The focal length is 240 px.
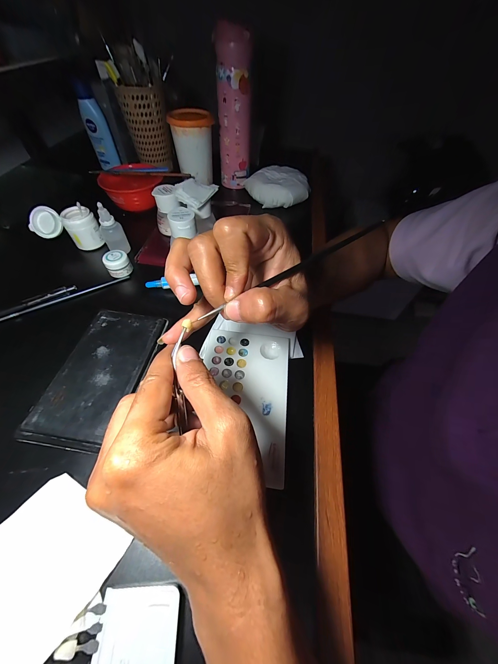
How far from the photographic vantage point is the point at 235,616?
0.10 metres

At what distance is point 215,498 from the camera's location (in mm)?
115

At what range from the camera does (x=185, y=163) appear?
1.461 feet

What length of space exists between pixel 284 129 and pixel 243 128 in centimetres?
28.4

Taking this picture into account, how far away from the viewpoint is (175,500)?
109 millimetres

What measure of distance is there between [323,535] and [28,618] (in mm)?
205

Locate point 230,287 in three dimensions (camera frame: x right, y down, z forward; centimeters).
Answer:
(-1.2, -3.0, 16.0)

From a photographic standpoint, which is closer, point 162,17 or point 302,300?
point 302,300

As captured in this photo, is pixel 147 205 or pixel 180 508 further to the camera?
pixel 147 205

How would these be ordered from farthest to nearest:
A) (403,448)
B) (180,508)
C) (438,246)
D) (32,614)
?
(403,448), (438,246), (32,614), (180,508)

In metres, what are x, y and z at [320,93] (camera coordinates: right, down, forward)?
(0.152, -0.506, 0.513)

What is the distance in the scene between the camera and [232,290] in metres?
0.16

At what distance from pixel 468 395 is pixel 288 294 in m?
0.22

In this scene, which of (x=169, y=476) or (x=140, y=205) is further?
(x=140, y=205)

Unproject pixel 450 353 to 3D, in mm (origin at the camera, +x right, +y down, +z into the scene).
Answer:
(223, 24, 267)

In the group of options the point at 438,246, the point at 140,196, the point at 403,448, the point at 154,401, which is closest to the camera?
the point at 154,401

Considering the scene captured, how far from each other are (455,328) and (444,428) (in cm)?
10.9

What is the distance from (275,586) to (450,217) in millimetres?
360

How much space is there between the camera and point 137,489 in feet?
0.36

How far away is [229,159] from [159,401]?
513 millimetres

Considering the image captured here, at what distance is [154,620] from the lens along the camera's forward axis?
159mm

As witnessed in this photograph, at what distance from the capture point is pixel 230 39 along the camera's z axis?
35.8 cm

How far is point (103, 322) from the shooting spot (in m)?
0.29
